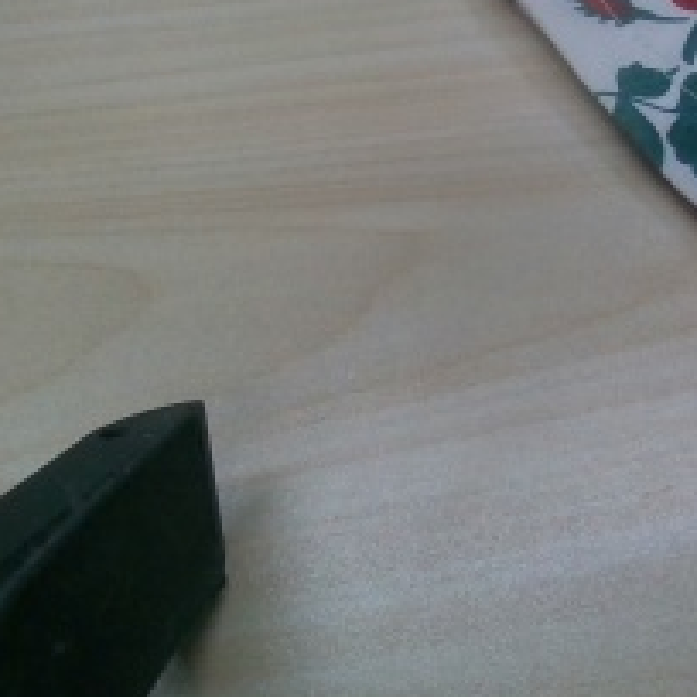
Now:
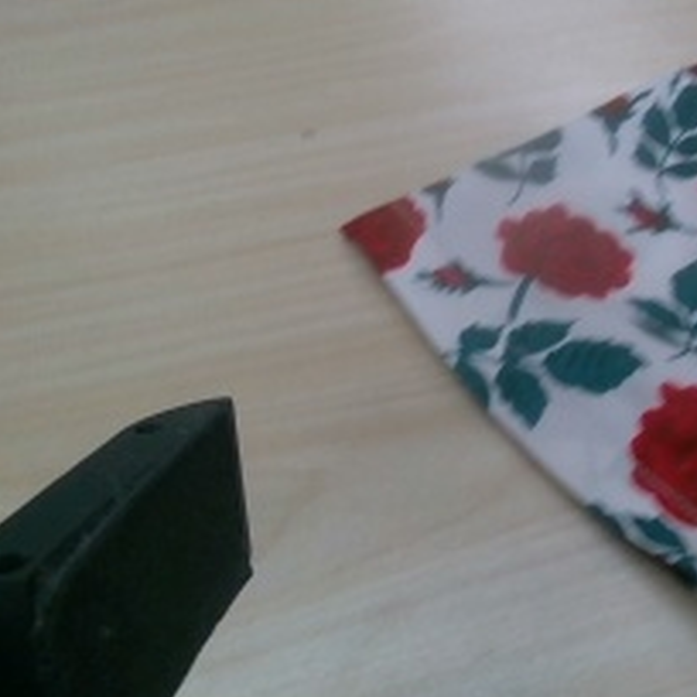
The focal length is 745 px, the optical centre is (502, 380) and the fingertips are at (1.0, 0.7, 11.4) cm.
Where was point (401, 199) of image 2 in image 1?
out of view
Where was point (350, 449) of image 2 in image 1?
[464, 207]
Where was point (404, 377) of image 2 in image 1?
[539, 124]
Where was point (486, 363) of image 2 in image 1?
[655, 113]
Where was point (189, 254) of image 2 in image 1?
out of view
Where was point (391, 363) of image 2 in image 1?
[520, 106]
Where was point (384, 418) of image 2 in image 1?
[512, 171]
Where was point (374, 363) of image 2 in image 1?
[496, 105]
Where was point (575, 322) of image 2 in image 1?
out of view
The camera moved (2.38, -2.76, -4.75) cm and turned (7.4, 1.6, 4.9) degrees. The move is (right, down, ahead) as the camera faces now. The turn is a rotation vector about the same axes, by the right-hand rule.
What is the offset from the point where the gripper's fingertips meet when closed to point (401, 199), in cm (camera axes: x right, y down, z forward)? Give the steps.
Same point in image 1: out of view, so can't triangulate
Estimated depth ≈ 21.9 cm
Right of the camera = (x - centre x) · depth / focal length = (401 - 502) · 21.9 / 745 = -3.0 cm
Down from the camera = (y - centre y) · depth / focal length = (199 - 380) · 21.9 / 745 = -5.3 cm
Offset = (right, down, depth) - fingertips = (-3.0, -5.3, 21.9) - (1.0, 0.7, 11.4) = (-4.0, -6.0, 10.5) cm
Would the fingertips close on that exact spot? no
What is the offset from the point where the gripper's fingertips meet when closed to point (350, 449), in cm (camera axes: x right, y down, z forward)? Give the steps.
Same point in image 1: (464, 207)
Lens distortion: small
With the camera's turn undone = (464, 207) rotated by (-7.4, -1.6, -4.9) degrees = (434, 310)
Parallax in y = 310 - 449 = -139 px
Pixels from centre = 310 - 380 = -70 px
Depth = (focal length · move down - pixels from centre · move ahead) / parallax = (745 · (-2.76) - (-70) · (-4.75)) / (-139) = (-2056.2 - 332.5) / (-139) = -2388.7 / (-139) = 17.2 cm
Right of the camera = (x - centre x) · depth / focal length = (350 - 502) · 17.2 / 745 = -3.5 cm
Down from the camera = (y - centre y) · depth / focal length = (449 - 380) · 17.2 / 745 = 1.6 cm
Offset = (right, down, depth) - fingertips = (-3.5, 1.6, 17.2) - (1.0, 0.7, 11.4) = (-4.5, 0.9, 5.8) cm
Would the fingertips close on that exact spot? no
